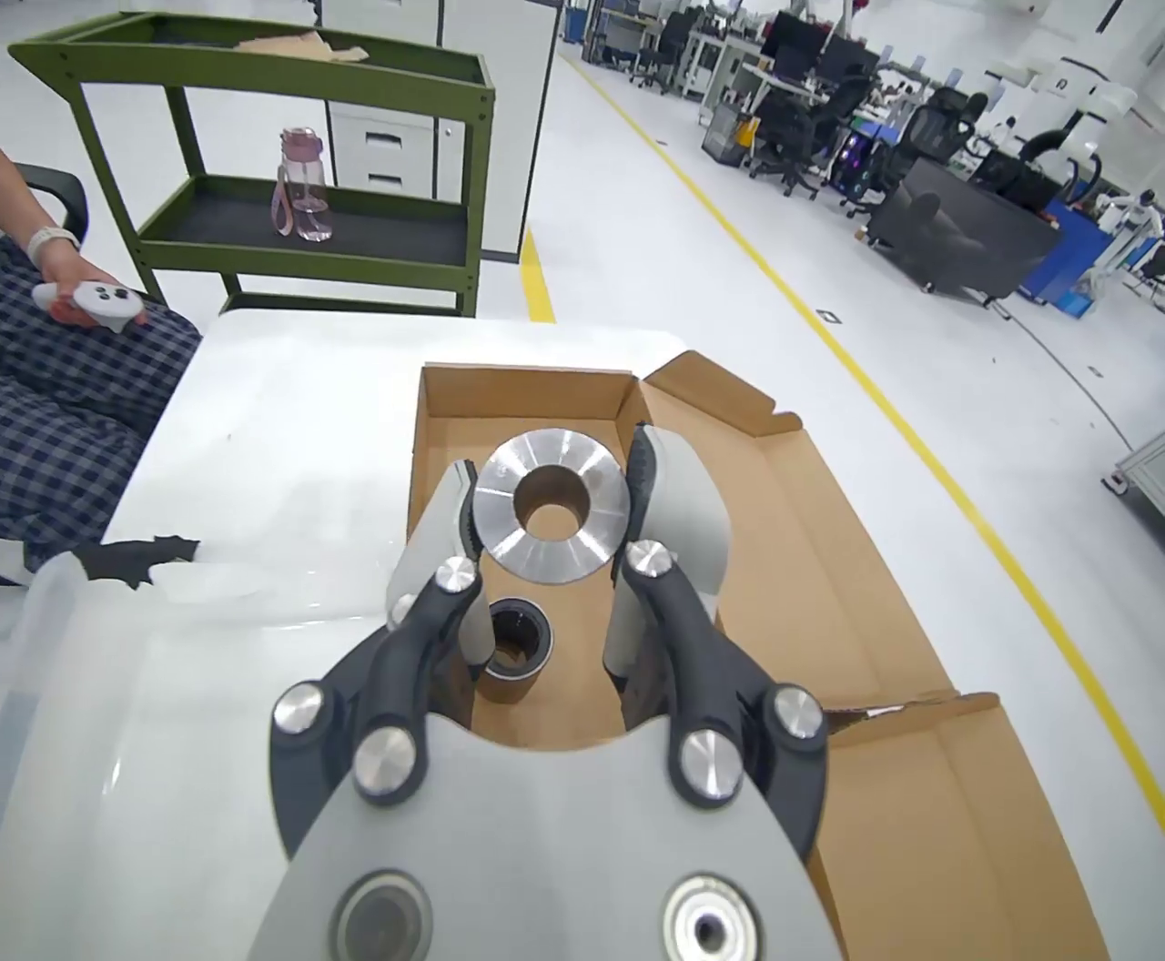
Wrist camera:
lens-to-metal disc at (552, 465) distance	11.5 cm
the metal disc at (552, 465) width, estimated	4.0 cm
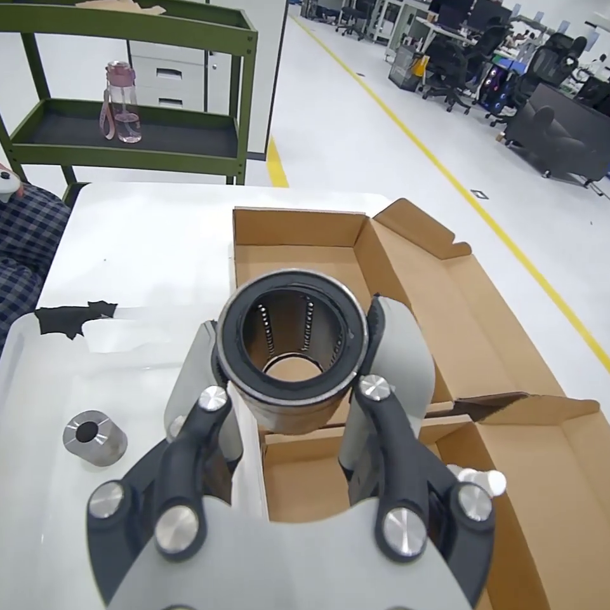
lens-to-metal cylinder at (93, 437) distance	26.5 cm
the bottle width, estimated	9.7 cm
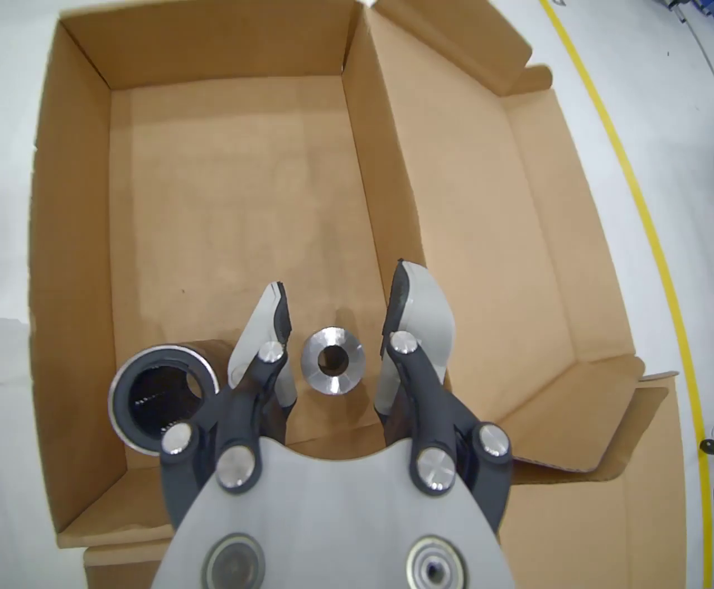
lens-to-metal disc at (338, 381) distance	15.4 cm
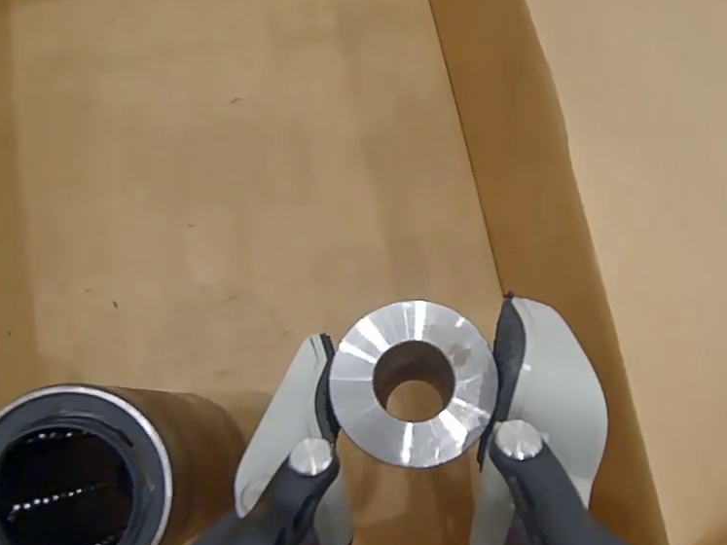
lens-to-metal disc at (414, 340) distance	11.3 cm
